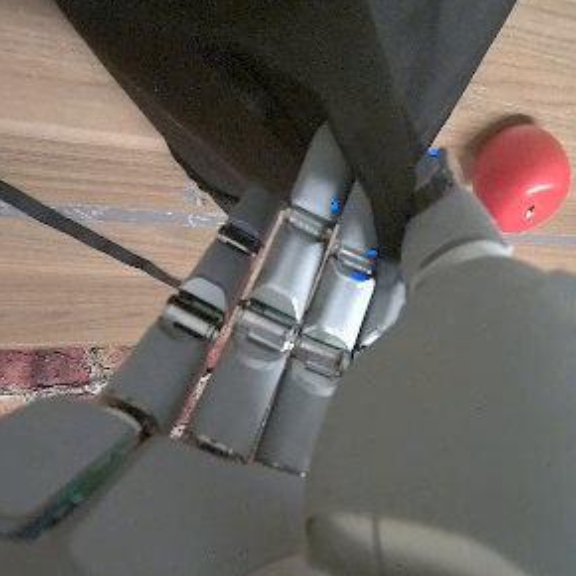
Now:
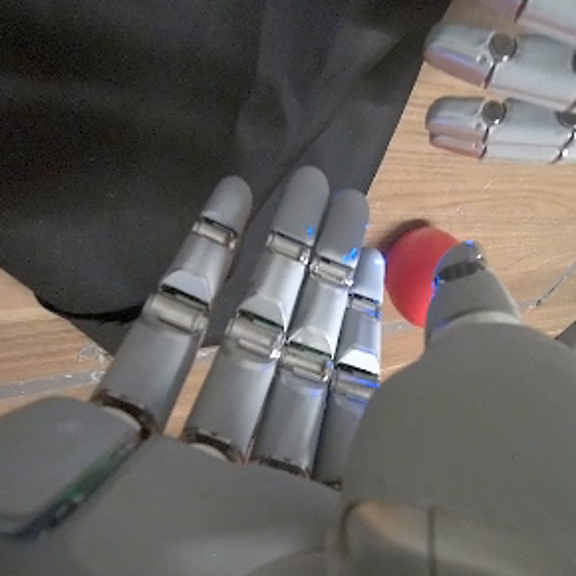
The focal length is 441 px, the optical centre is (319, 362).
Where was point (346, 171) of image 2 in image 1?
[454, 41]
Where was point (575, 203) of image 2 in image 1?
out of view
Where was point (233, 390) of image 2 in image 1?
moved
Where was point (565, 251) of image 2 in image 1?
out of view
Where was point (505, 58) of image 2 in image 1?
out of view
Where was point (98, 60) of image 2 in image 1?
out of view
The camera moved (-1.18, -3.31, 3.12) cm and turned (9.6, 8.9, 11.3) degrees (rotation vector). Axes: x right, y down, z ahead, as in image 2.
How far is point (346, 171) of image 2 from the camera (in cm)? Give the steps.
In image 1: (454, 41)
Lens distortion: small, but non-square pixels can throw off triangulation
Depth ≈ 27.9 cm
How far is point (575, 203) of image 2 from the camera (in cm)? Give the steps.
In image 1: out of view, so can't triangulate
Depth ≈ 47.6 cm
